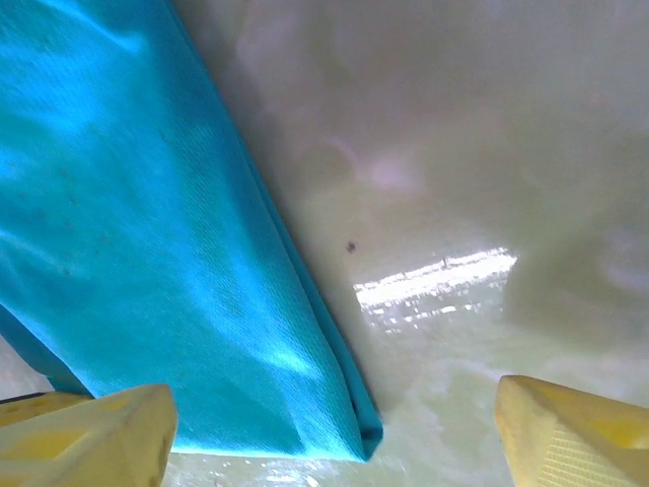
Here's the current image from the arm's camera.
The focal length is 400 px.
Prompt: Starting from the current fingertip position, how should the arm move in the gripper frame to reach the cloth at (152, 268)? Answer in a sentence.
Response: Go 0.067m to the left, 0.002m up and 0.060m forward.

